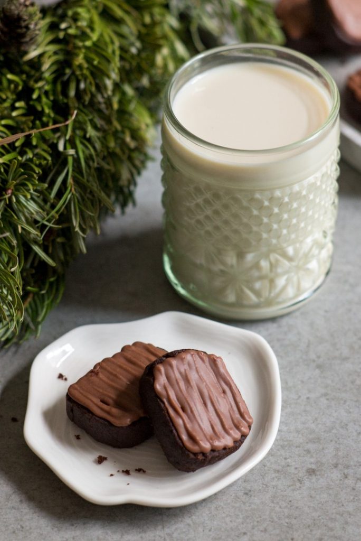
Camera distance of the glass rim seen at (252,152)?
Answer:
Approximately 429 millimeters.
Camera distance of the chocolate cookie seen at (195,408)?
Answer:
Approximately 414 millimeters.
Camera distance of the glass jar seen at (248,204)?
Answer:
Approximately 446 millimeters.
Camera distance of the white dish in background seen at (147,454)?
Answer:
Approximately 432 millimeters.
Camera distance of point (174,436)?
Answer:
Approximately 409 millimeters.
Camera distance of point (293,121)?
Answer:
Approximately 456 millimeters.
